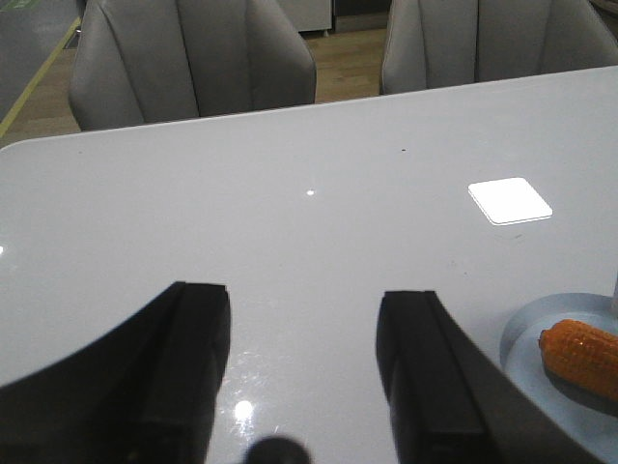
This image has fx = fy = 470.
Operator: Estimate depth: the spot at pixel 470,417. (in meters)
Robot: 0.073
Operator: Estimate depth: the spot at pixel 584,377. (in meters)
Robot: 0.388
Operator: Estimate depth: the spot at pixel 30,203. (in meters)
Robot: 0.653
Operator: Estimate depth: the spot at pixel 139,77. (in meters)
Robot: 0.991
